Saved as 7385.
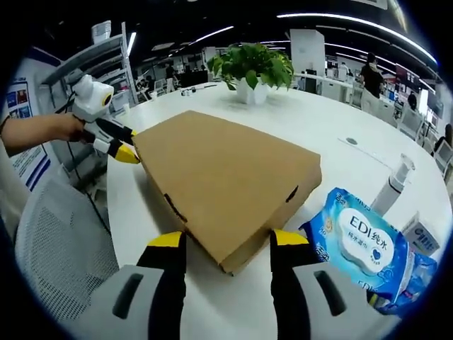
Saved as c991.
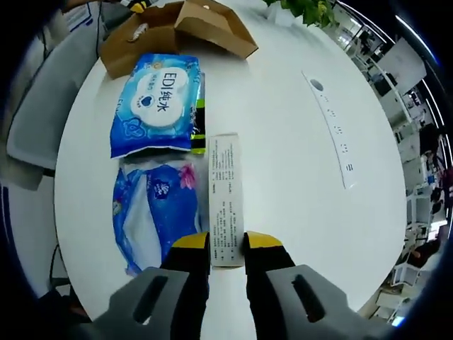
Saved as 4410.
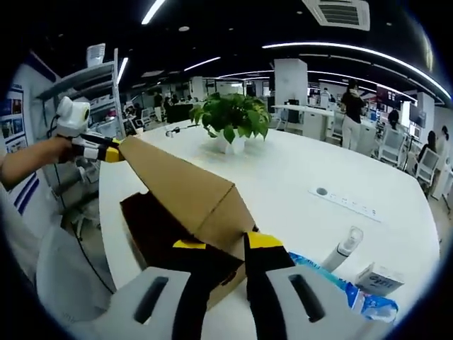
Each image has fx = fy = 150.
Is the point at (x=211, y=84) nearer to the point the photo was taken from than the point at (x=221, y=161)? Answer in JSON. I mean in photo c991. {"estimate": false}
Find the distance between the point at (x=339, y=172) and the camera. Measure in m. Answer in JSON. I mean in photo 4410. {"estimate_m": 0.50}
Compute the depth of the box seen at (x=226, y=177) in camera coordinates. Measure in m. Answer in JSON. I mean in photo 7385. {"estimate_m": 0.13}
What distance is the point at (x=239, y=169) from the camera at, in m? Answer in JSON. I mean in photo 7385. {"estimate_m": 0.14}
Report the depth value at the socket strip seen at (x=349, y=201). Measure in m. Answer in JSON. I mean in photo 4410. {"estimate_m": 0.35}
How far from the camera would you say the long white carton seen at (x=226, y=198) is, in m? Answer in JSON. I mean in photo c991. {"estimate_m": 0.12}
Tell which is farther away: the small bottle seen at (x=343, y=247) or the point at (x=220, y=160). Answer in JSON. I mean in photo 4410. {"estimate": "point at (x=220, y=160)"}
